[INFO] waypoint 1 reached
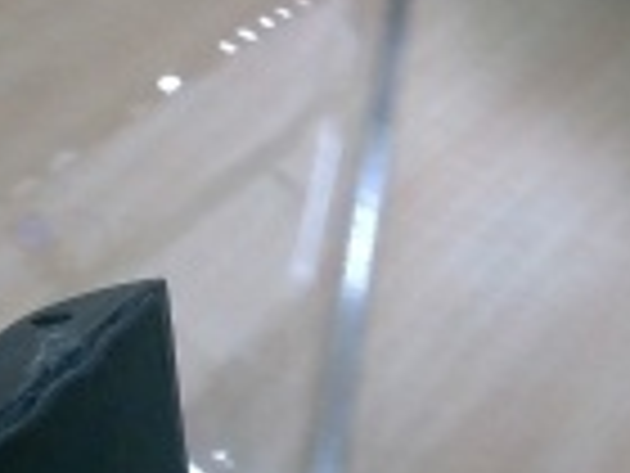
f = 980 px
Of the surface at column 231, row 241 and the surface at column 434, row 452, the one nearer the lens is the surface at column 434, row 452.
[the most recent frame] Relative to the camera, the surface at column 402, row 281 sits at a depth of 147 millimetres.
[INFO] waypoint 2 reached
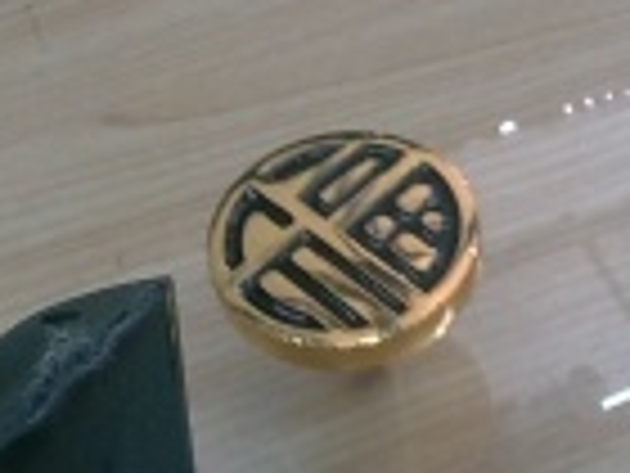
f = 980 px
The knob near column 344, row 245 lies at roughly 121 millimetres from the camera.
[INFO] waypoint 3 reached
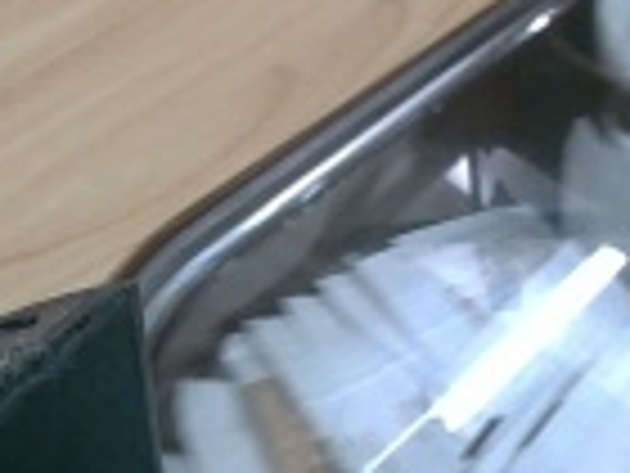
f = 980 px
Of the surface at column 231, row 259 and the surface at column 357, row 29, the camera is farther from the surface at column 357, row 29.
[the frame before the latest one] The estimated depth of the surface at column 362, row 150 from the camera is 129 millimetres.
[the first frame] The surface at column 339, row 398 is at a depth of 139 millimetres.
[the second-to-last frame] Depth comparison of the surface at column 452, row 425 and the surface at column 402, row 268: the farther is the surface at column 452, row 425.
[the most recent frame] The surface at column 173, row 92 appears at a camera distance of 277 millimetres.
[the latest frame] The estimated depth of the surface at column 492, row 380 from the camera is 182 millimetres.
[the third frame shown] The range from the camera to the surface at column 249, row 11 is 296 millimetres.
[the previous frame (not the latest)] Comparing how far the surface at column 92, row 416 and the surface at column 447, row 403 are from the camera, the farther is the surface at column 447, row 403.
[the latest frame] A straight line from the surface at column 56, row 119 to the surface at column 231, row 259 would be 120 millimetres long.
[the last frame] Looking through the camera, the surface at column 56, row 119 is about 275 millimetres away.
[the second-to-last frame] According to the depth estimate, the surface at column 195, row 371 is 154 millimetres from the camera.
